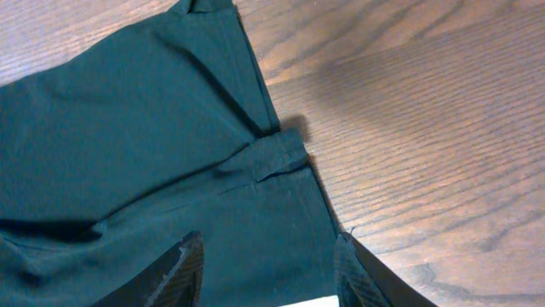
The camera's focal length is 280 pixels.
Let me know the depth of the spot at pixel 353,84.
239 mm
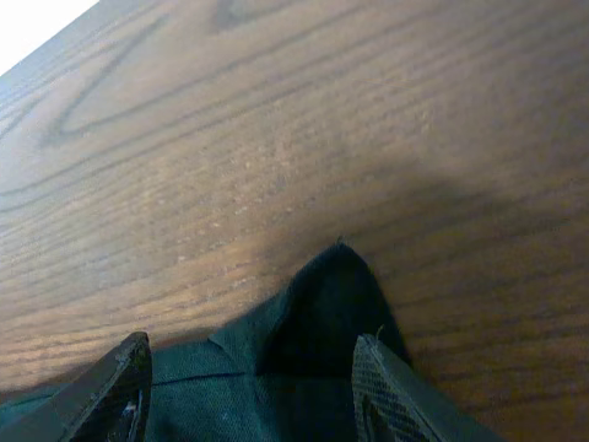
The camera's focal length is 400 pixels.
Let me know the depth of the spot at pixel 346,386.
113 mm
